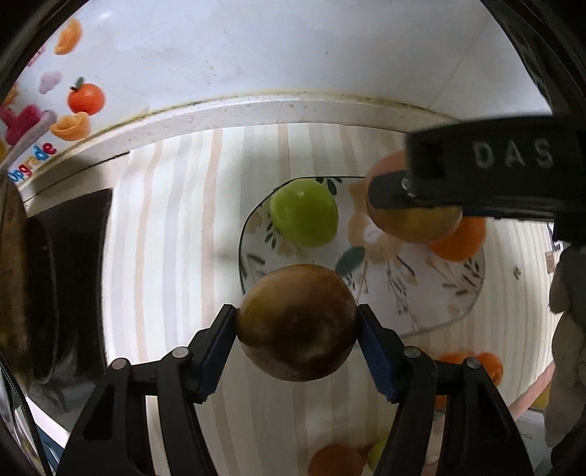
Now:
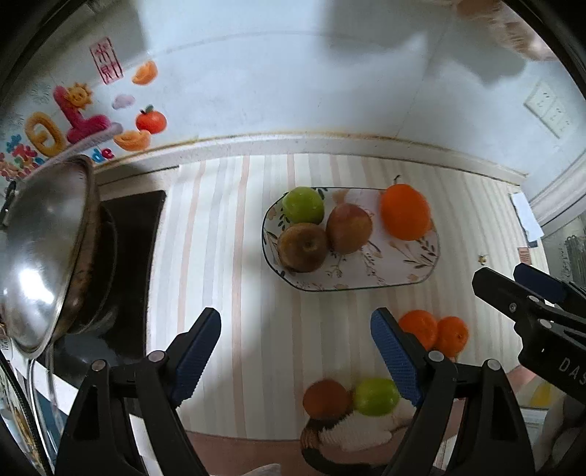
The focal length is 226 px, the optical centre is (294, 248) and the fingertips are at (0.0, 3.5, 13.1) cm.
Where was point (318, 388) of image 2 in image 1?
[327, 454]
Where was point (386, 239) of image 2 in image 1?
[423, 256]
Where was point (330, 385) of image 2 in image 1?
[341, 450]
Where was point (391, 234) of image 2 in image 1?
[431, 250]
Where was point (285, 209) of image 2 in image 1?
[274, 217]
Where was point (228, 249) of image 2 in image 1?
[193, 269]
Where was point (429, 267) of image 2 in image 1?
[472, 294]
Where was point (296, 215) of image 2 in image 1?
[292, 228]
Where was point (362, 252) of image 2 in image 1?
[391, 277]
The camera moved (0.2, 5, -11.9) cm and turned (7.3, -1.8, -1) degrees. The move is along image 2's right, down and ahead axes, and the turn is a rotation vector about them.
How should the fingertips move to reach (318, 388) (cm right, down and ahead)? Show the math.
Same point in image 1: (327, 454)
Lens distortion: too large to triangulate
Depth: about 22.8 cm
Right of the camera: about 2.9 cm
Down from the camera: about 16.5 cm
From the fingertips = (right, down, depth) - fingertips = (2.9, 16.5, 22.8) - (0.0, 3.5, 13.1) = (2.9, 13.0, 9.7) cm
Between the fingers? no
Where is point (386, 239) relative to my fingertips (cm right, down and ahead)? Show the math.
Same point in image 1: (423, 256)
Lens distortion: large, but it mostly cancels out here
Corrected for the turn = (423, 256) rotated by (-7.3, 1.8, 1) degrees = (434, 288)
Shift in y = 288 - 239 = 49 px
Pixels from centre = 288 - 248 = 40 px
Depth = (focal length * move down - pixels from centre * move ahead) / shift = (226 * 5 - 40 * (-11.9)) / 49 = (1130 - (-476)) / 49 = 1606 / 49 = 32.8 cm
Right of the camera: about 14.3 cm
Down from the camera: about -1.4 cm
From the fingertips = (right, down, depth) - fingertips = (14.3, -1.4, 32.8) - (0.0, 3.5, 13.1) = (14.3, -4.9, 19.7) cm
Between the fingers? no
